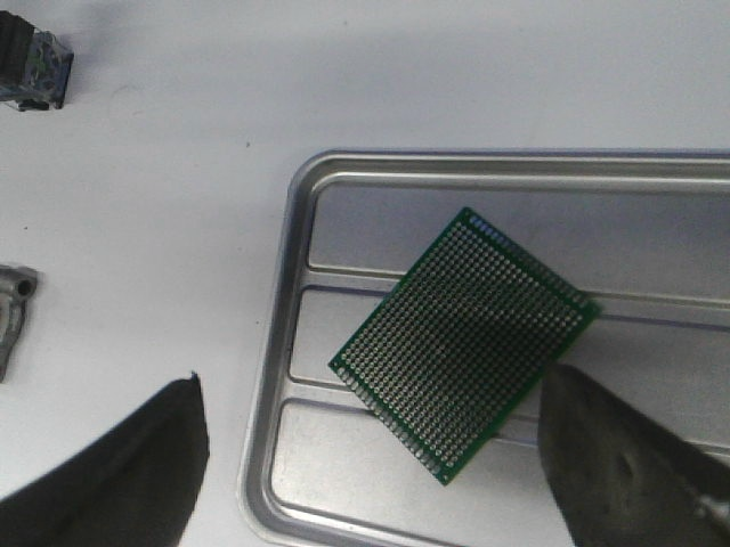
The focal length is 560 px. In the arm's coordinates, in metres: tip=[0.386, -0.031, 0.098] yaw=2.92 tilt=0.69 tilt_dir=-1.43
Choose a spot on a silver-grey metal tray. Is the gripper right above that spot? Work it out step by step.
Silver-grey metal tray: at (632, 228)
Where the gripper would land: (446, 416)
Offset right in the picture ~ 0.068 m
Offset up in the picture ~ 0.061 m
Picture right, in the arm's axes = (cos(yaw), sin(yaw)) = (cos(2.92), sin(2.92)) = (-0.976, 0.220)
Picture up, in the arm's axes = (-sin(yaw), cos(yaw)) = (-0.220, -0.976)
Move = offset right * picture right + offset up * picture up = 0.068 * (-0.976, 0.220) + 0.061 * (-0.220, -0.976) = (-0.080, -0.045) m
Goal = tip + move = (0.386, -0.031) + (-0.080, -0.045) = (0.306, -0.076) m
Distance to move = sqrt((-0.080)**2 + (-0.045)**2) = 0.092 m
Lined up (within 0.02 m)? 0.092 >= 0.02, so no
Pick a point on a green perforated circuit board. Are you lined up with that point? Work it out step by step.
Green perforated circuit board: at (460, 341)
Where the gripper would land: (446, 416)
Offset right in the picture ~ 0.007 m
Offset up in the picture ~ 0.026 m
Picture right, in the arm's axes = (cos(yaw), sin(yaw)) = (cos(2.92), sin(2.92)) = (-0.976, 0.220)
Picture up, in the arm's axes = (-sin(yaw), cos(yaw)) = (-0.220, -0.976)
Move = offset right * picture right + offset up * picture up = 0.007 * (-0.976, 0.220) + 0.026 * (-0.220, -0.976) = (-0.013, -0.024) m
Goal = tip + move = (0.386, -0.031) + (-0.013, -0.024) = (0.373, -0.055) m
Distance to move = sqrt((-0.013)**2 + (-0.024)**2) = 0.027 m
Lined up (within 0.02 m)? 0.027 >= 0.02, so no
